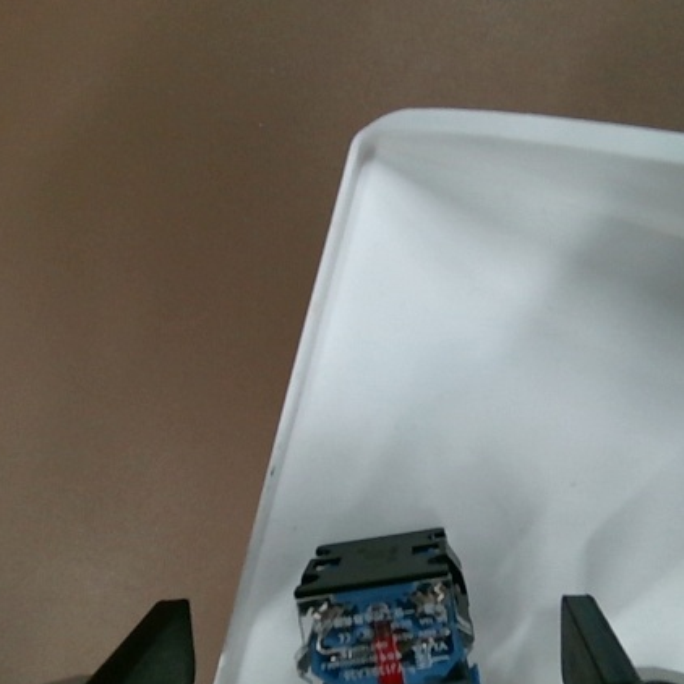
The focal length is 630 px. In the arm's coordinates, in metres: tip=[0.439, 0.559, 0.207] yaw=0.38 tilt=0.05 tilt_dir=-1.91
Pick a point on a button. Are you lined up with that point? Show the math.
Button: pixel (383, 637)
Going straight down, the gripper lands at: (377, 608)
Gap right in the picture ≈ 0.004 m
Gap up in the picture ≈ 0.006 m, ignoring height (the point only appears below the landing spot because of the viewpoint)
Picture right, in the arm's axes = (cos(yaw), sin(yaw)) = (cos(0.38), sin(0.38)) = (0.929, 0.371)
Picture up, in the arm's axes = (-sin(yaw), cos(yaw)) = (-0.371, 0.929)
Move = gap right × picture right + gap up × picture up = 0.004 × (0.929, 0.371) + 0.006 × (-0.371, 0.929) = (0.001, 0.007) m
Target = tip + move = (0.439, 0.559) + (0.001, 0.007) = (0.440, 0.566) m
Length of the move = √(0.001² + 0.007²) = 0.007 m
Lined up (within 0.02 m)? 0.007 < 0.02, so yes
